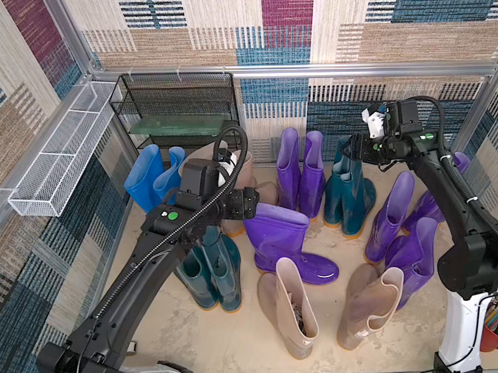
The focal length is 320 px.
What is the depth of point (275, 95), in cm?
105.2
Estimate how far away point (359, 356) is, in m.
0.813
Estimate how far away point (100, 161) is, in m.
1.017
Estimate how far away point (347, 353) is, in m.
0.816
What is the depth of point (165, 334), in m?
0.851
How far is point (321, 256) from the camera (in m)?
0.987
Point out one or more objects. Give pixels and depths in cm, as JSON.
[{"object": "beige short rain boot", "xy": [282, 291], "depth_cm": 63.9}, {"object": "slim teal rain boot", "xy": [197, 276], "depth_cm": 66.4}, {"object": "beige boot lying behind", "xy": [381, 293], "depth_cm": 65.4}, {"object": "large teal rain boot", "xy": [226, 274], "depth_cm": 66.4}, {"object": "white wire mesh basket", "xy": [41, 186], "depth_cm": 71.7}, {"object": "purple tall rain boot", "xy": [289, 170], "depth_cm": 86.4}]
